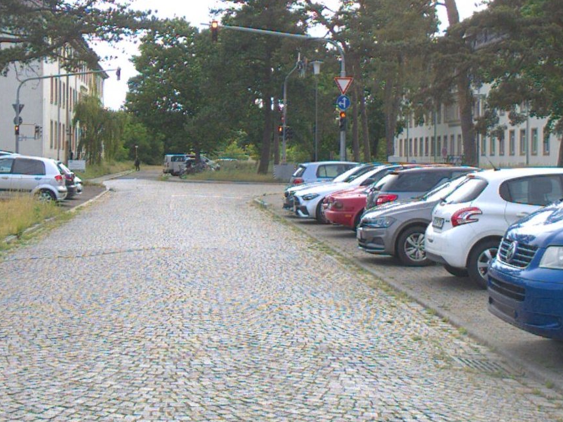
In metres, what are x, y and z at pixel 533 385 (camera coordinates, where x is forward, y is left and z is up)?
(8.20, -1.88, -1.24)

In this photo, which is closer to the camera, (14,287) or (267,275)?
(14,287)

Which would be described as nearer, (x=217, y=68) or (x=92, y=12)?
(x=92, y=12)

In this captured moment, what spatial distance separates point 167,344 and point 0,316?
229 cm

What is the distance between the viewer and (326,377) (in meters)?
7.83

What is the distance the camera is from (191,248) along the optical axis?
17.6 metres

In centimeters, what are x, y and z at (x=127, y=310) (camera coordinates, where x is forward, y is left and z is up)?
(1043, 152, -94)

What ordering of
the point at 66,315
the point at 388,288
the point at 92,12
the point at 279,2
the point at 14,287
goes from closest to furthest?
the point at 66,315 → the point at 14,287 → the point at 388,288 → the point at 92,12 → the point at 279,2

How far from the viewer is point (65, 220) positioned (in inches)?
1028

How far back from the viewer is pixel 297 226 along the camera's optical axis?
25.2 metres

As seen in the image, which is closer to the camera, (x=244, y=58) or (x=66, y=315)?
(x=66, y=315)

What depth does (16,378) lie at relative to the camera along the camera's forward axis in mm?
7318

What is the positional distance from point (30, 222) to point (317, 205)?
7.45 m

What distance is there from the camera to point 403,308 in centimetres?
1173

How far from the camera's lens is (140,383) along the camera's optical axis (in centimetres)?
736

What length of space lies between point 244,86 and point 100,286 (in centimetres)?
6047

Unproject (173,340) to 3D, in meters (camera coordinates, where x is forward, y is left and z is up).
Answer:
(8.96, 0.91, -1.04)

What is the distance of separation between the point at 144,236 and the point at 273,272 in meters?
6.02

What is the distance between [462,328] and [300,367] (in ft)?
10.3

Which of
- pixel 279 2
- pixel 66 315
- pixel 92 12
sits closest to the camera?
pixel 66 315

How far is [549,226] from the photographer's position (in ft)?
29.4

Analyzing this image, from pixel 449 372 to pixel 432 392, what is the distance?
801 mm

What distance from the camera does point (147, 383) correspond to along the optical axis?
731cm
